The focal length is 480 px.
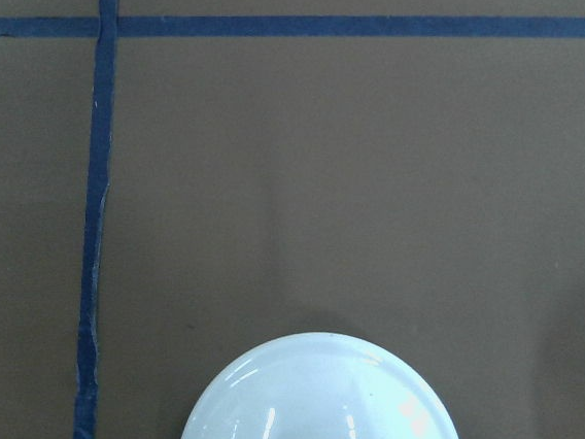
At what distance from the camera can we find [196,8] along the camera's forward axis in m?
0.222

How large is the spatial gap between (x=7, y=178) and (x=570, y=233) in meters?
0.248

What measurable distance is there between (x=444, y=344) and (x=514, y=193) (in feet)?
0.237

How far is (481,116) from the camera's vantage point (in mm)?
214

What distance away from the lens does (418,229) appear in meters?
0.208

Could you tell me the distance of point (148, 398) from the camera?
0.200 meters

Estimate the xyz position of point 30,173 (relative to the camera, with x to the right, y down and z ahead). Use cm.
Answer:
(-11.7, -2.0, 21.3)

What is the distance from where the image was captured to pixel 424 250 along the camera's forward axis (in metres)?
0.206

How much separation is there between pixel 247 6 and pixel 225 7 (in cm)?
1.0

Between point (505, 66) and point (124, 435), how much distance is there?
0.756ft

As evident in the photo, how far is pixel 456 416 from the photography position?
198 mm

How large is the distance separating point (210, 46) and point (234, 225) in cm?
8.3

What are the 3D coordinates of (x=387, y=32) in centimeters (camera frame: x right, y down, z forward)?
(4.3, -8.4, 21.9)

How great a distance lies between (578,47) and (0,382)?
293 mm

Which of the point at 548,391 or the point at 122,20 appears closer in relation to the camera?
the point at 548,391

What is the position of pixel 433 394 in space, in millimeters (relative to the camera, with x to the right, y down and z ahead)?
(56, 70, 191)

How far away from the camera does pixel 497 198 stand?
8.24 inches

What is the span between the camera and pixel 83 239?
8.23 inches

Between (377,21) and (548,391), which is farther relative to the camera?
(377,21)

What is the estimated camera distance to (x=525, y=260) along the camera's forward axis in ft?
0.676
